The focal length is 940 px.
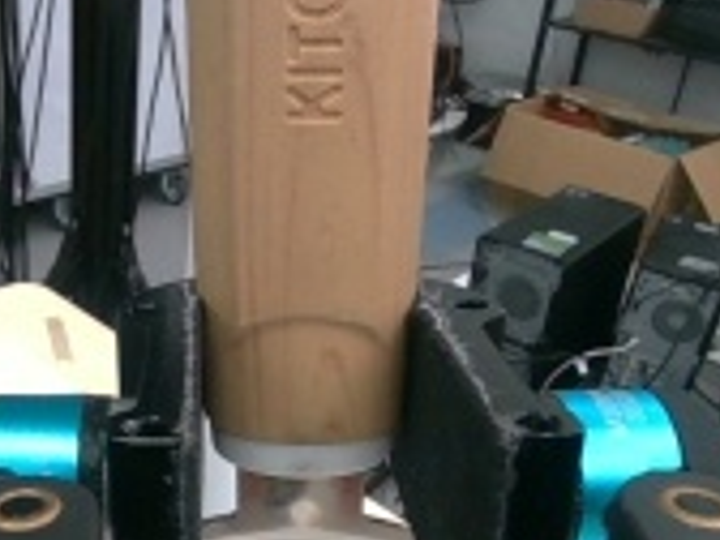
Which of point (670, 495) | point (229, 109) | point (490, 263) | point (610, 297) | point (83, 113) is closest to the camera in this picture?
point (670, 495)

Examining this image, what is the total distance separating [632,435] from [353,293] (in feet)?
0.098

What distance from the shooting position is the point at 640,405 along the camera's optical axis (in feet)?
0.293

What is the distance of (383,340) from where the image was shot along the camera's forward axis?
101mm

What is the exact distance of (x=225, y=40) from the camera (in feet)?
0.297

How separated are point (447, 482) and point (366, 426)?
0.056ft

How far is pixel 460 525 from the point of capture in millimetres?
85

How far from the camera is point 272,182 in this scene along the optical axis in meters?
0.093

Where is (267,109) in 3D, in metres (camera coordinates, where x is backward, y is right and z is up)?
(-0.092, -0.009, 0.016)

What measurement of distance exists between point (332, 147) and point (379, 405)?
2.9 centimetres

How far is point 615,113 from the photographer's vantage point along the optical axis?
269.6cm

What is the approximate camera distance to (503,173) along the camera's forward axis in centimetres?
269.5

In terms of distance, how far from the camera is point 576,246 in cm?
167.5

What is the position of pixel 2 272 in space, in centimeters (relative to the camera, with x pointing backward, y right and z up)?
(-207.7, -83.3, -0.3)

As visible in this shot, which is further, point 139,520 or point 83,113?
point 83,113

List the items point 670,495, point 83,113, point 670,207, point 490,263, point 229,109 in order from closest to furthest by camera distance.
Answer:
point 670,495 → point 229,109 → point 83,113 → point 490,263 → point 670,207

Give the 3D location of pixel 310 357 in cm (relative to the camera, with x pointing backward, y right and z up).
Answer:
(-9.9, -0.5, -0.9)

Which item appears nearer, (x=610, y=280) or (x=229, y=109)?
(x=229, y=109)

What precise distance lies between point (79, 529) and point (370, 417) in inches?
1.86

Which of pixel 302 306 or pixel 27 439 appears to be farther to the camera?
pixel 302 306

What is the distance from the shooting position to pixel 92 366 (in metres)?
0.647

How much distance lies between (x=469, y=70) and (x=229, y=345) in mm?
3329

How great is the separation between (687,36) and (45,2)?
173.2 centimetres
